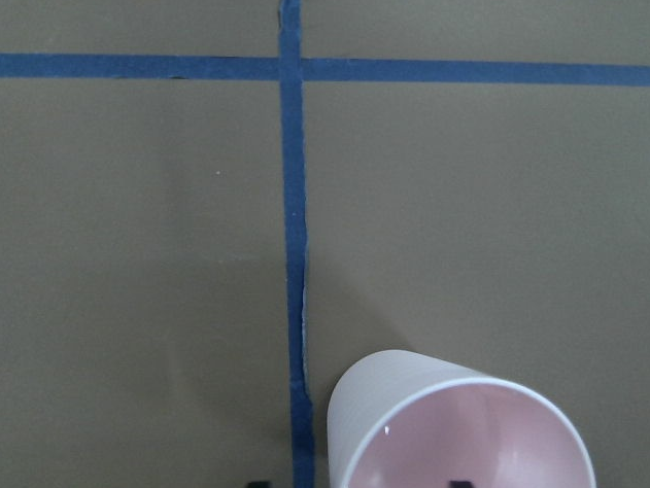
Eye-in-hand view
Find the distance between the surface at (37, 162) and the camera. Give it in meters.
0.197

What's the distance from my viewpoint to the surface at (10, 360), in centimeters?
19.5

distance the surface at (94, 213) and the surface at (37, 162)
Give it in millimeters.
31

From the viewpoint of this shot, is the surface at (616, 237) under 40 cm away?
yes

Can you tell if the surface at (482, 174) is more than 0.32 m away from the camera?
no

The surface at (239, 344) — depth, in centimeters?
20.7

